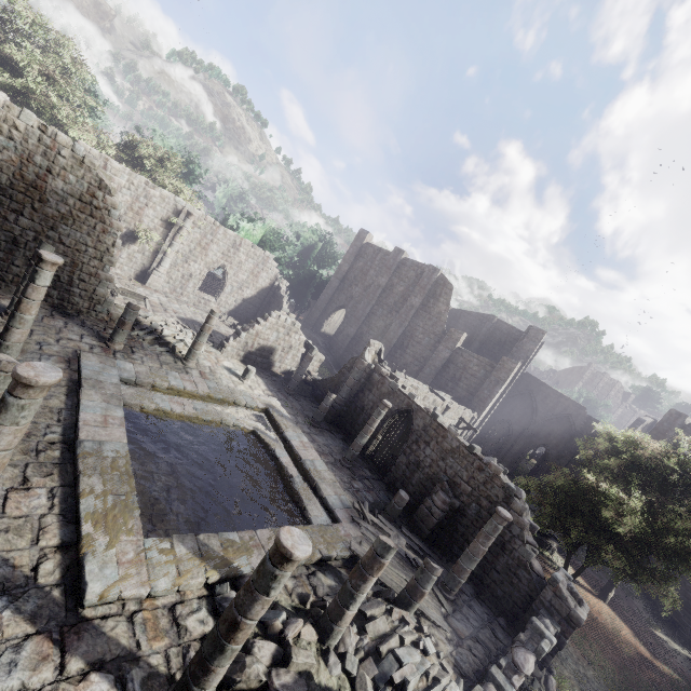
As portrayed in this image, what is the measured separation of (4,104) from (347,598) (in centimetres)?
1980

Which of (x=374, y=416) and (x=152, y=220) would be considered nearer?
(x=374, y=416)

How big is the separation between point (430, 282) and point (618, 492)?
21.1m

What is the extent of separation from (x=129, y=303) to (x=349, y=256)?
25.6 m

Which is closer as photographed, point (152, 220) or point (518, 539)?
point (518, 539)

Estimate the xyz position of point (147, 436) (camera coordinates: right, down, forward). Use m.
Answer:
(-6.92, 3.19, 12.06)

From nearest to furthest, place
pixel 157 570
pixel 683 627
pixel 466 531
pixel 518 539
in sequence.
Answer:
pixel 157 570
pixel 518 539
pixel 466 531
pixel 683 627

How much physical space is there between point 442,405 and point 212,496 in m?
17.7

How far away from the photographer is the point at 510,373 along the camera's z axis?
28.0 metres

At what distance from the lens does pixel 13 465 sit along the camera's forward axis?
26.9 ft

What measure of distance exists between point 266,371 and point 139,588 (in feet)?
56.7

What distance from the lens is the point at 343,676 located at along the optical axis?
7.89 metres

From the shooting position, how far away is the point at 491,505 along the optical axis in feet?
50.0

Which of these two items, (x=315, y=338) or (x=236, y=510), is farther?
(x=315, y=338)

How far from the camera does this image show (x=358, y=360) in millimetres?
22469

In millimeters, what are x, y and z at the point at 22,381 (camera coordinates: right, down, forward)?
(-4899, 548, 5234)

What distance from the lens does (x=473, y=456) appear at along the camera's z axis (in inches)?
647

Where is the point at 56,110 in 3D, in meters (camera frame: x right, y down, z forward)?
(-18.53, -15.07, 22.17)

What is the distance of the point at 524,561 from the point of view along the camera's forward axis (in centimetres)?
1391

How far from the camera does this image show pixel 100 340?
15.5 meters

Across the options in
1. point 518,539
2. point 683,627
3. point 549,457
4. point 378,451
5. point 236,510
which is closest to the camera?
point 236,510

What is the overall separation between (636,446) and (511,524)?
10.6m

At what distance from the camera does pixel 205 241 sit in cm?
2755
